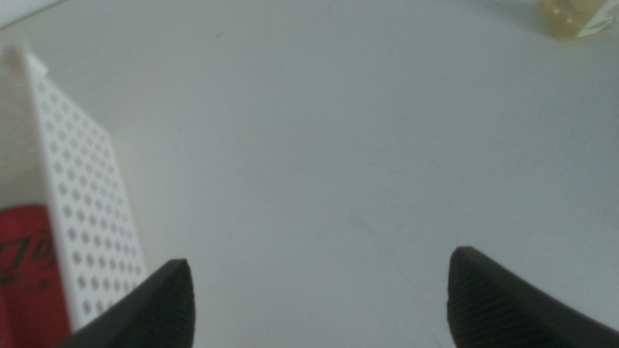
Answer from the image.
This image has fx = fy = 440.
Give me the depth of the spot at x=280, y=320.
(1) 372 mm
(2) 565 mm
1
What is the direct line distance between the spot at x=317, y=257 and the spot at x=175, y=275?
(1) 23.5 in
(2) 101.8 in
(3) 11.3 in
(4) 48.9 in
3
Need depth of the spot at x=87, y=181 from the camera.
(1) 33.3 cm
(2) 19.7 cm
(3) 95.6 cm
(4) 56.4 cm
1
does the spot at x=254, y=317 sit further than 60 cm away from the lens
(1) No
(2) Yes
1
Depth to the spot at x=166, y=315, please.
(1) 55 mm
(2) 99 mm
2
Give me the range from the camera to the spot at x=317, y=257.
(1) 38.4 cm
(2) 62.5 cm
1
